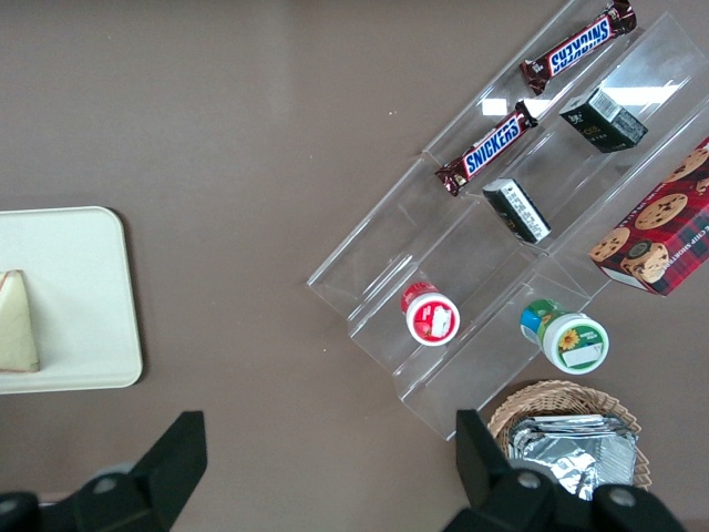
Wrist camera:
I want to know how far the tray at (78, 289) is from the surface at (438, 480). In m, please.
0.589 metres.

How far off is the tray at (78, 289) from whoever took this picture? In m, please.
0.621 metres.

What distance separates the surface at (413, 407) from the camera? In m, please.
0.542 metres.

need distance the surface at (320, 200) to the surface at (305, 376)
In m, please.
0.253 metres.

